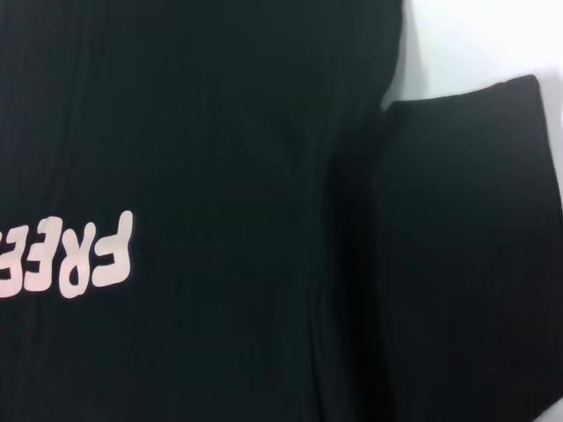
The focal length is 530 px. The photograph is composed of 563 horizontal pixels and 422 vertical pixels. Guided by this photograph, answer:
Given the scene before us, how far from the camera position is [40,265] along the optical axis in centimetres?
37.7

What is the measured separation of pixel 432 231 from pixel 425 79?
74 mm

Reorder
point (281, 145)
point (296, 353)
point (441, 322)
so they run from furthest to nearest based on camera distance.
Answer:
point (281, 145) > point (296, 353) > point (441, 322)

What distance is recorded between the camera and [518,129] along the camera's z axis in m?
0.217

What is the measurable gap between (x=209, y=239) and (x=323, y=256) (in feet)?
0.250

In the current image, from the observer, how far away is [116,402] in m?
0.302

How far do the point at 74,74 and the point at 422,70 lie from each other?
0.959 feet

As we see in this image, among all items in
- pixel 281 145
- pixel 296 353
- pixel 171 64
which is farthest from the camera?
pixel 171 64

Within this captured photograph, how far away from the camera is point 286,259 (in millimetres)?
262

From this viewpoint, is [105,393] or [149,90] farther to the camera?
[149,90]

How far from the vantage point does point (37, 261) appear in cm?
38.1

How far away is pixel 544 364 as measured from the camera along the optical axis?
0.620ft

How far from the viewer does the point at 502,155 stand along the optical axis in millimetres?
218

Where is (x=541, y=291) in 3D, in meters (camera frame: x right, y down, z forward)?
(0.093, 0.029, 0.196)

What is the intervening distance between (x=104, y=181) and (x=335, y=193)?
186 mm

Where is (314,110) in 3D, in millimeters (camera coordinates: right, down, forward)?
(14, -53, 275)

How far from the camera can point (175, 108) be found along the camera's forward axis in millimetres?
343

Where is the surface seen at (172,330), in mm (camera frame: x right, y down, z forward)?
(-62, 64, 293)

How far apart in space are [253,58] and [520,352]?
212 mm

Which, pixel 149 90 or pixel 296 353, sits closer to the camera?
pixel 296 353

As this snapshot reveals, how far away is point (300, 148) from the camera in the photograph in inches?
10.79

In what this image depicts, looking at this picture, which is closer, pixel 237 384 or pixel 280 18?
pixel 237 384

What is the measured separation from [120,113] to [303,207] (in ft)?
0.590
